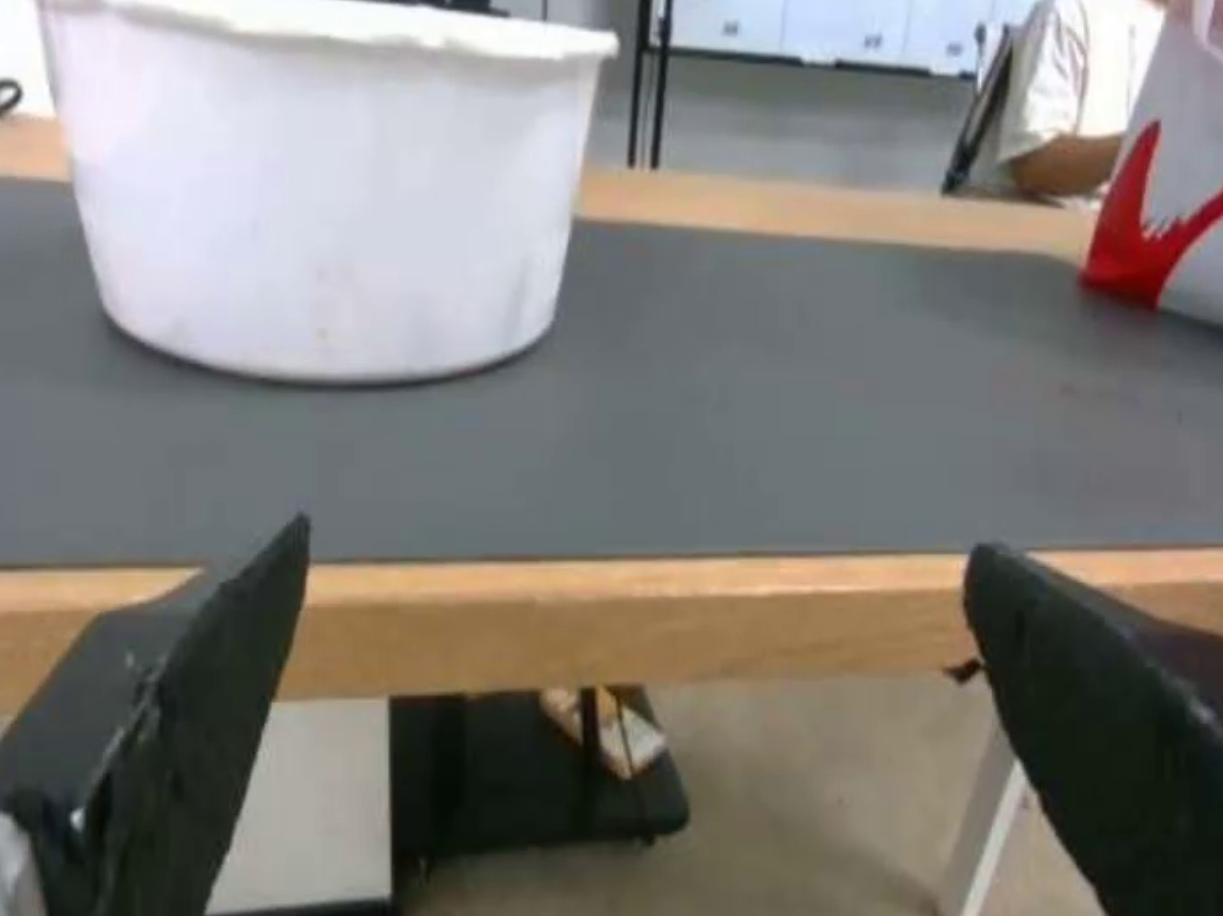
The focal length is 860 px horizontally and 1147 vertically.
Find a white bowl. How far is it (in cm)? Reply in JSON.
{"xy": [323, 186], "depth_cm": 27.6}
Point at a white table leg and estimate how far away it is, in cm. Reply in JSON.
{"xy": [971, 844], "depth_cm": 124.0}
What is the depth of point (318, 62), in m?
0.26
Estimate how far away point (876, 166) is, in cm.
335.1
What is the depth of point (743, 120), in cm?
316.4
